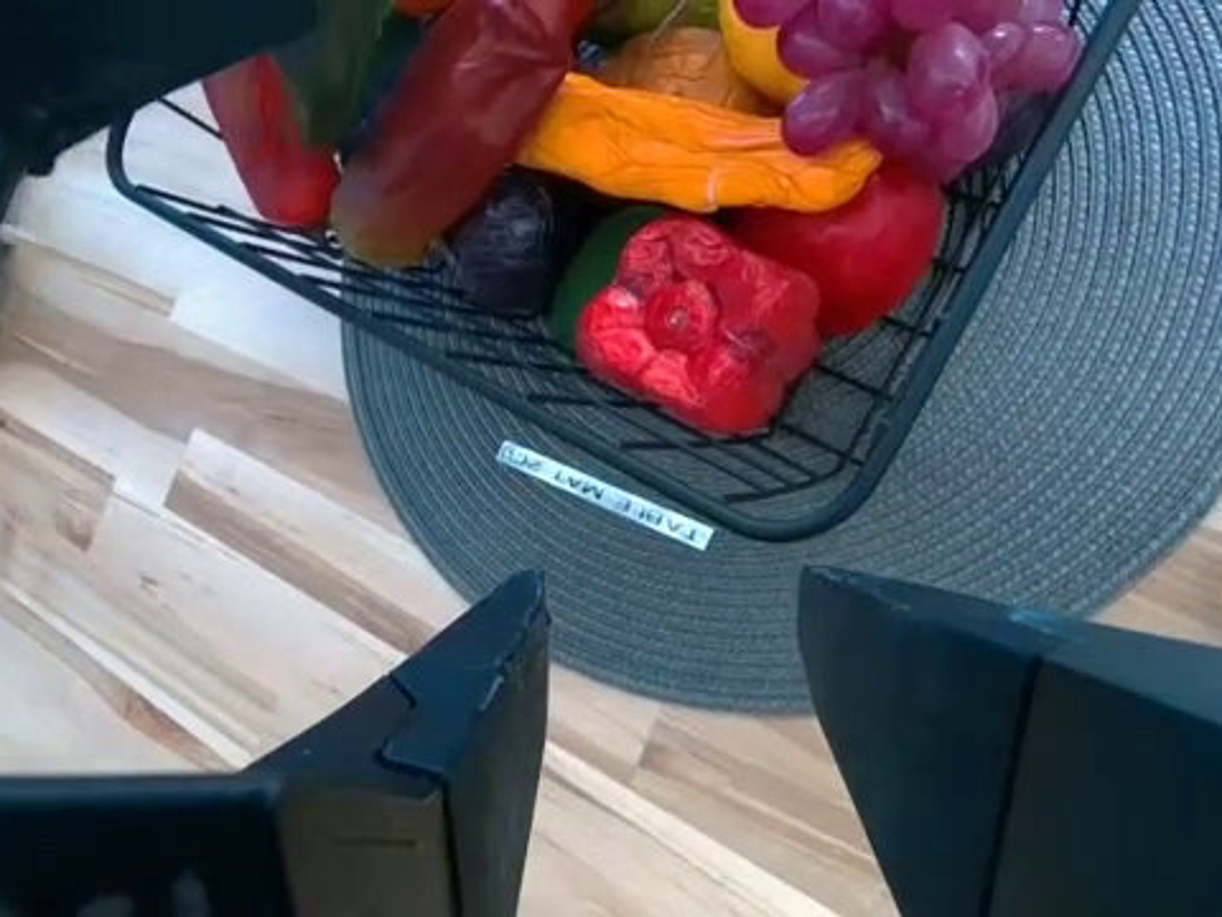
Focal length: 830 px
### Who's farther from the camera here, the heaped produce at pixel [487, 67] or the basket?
The basket

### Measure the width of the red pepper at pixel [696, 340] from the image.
Around 6.6 cm

